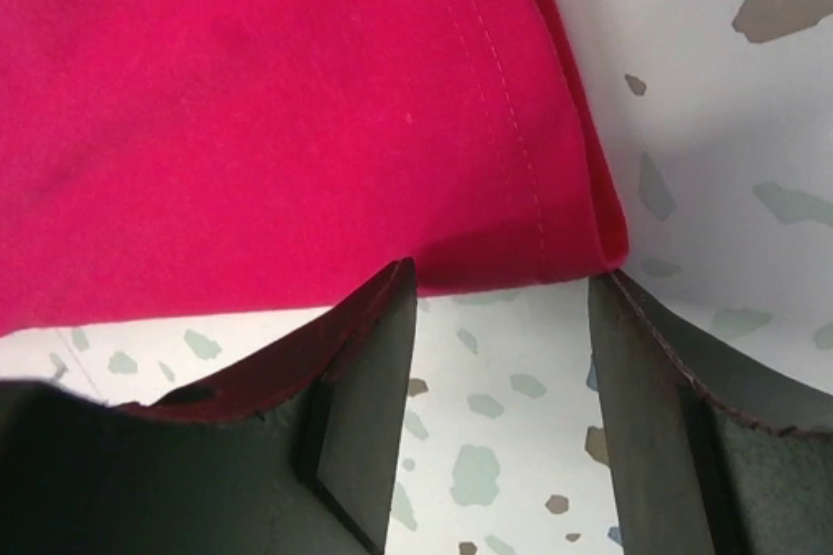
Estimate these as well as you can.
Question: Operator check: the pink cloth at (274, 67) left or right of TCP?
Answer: left

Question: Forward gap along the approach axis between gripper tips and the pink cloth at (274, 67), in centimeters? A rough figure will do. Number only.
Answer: 4

